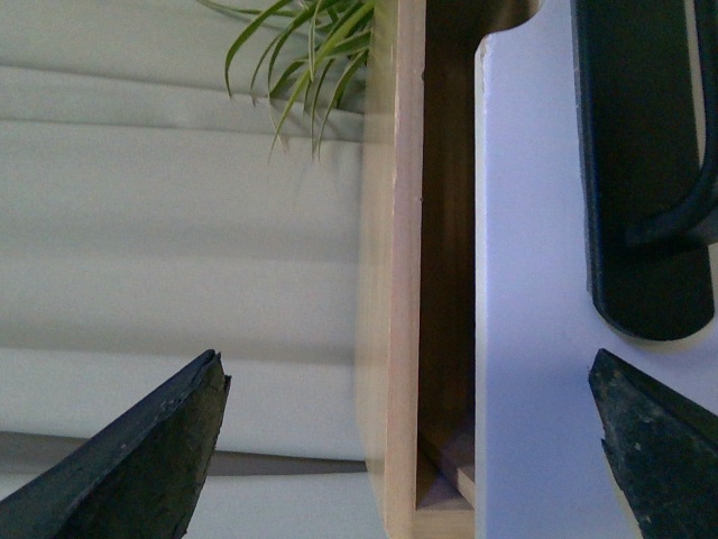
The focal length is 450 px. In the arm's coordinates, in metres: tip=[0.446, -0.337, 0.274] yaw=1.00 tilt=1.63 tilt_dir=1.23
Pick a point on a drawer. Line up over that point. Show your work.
Drawer: at (527, 292)
Where the gripper would land: (508, 364)
Offset right in the image ≈ 0.013 m
Offset up in the image ≈ -0.011 m (measured in the arm's xy plane; from this camera angle, the point appears above the landing spot)
Image right, in the arm's axes = (cos(yaw), sin(yaw)) = (cos(1.00), sin(1.00)) = (0.540, 0.841)
Image up, in the arm's axes = (-sin(yaw), cos(yaw)) = (-0.841, 0.540)
Move = offset right * image right + offset up * image up = 0.013 * (0.540, 0.841) + (-0.011) * (-0.841, 0.540) = (0.016, 0.005) m
New position = tip + move = (0.446, -0.337) + (0.016, 0.005) = (0.462, -0.332) m
Length of the move = sqrt(0.016^2 + 0.005^2) = 0.017 m
Lined up already (within 0.02 m)? 0.017 < 0.02, so yes
